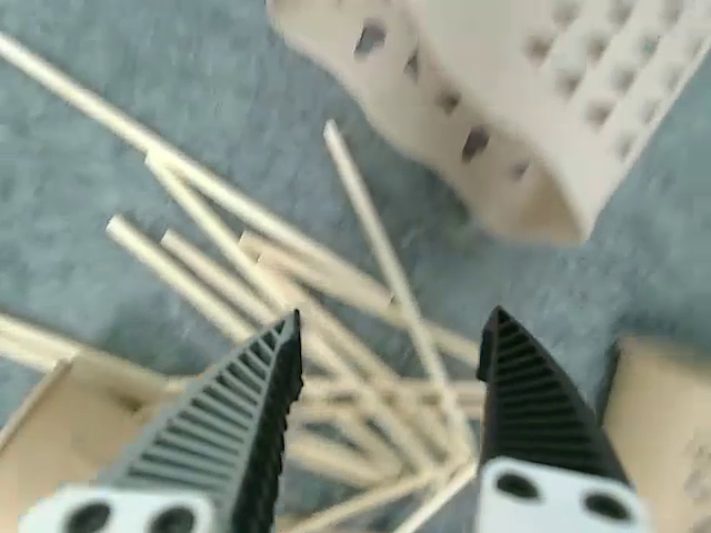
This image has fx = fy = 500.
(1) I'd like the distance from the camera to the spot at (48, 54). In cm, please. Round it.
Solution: 19cm.
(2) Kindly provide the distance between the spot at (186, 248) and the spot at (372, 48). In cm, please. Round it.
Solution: Roughly 11cm in a straight line.
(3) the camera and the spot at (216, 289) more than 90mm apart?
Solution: Yep
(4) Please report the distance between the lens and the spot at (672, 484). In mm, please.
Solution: Maybe 236mm.
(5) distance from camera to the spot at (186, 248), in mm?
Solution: It's roughly 195mm from the lens.
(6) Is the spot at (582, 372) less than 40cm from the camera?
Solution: Yep
